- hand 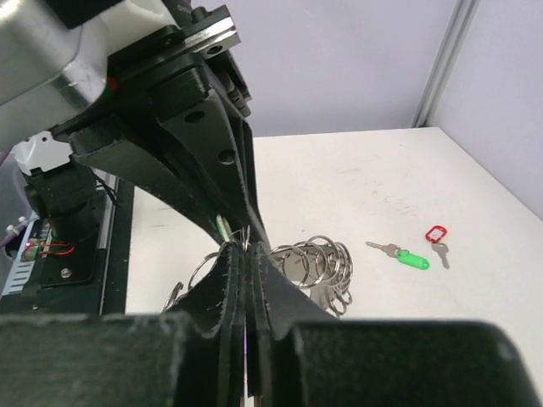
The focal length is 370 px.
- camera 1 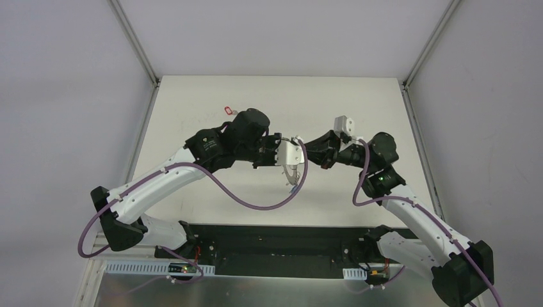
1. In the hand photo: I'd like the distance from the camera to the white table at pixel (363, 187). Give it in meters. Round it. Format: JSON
{"answer_m": 0.70}
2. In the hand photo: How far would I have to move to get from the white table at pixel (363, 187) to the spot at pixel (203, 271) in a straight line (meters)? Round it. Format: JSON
{"answer_m": 0.35}
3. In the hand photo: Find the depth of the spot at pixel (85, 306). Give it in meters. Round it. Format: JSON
{"answer_m": 0.46}
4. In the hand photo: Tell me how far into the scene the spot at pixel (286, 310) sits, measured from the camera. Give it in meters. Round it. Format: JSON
{"answer_m": 0.08}
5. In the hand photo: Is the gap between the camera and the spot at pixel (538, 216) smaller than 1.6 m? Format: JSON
{"answer": true}
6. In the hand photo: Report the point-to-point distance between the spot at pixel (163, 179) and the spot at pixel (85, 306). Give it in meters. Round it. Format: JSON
{"answer_m": 0.39}
